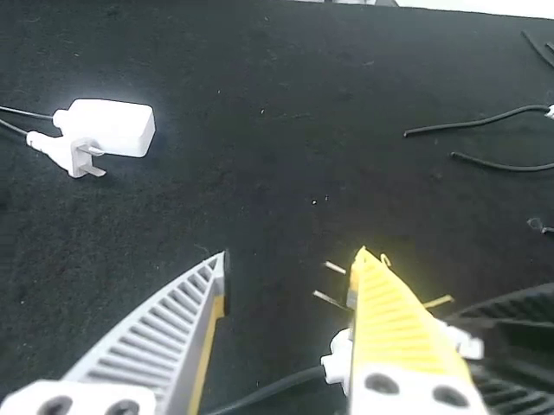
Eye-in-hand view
The 3D distance between point 254,145 and point 541,228 comes to 19.9 centimetres.
Along the optical axis, point 357,56 is offset behind point 443,337 by 28.0 centimetres.
When point 466,271 and point 254,145 are compared by distance to the camera, the closer is point 466,271.
Looking through the camera, point 541,228 is about 26.1 centimetres away.
distance from point 357,56 to point 466,271 is roughly 22.4 centimetres
The extra depth of point 434,117 over point 131,191 is 9.1 centimetres.
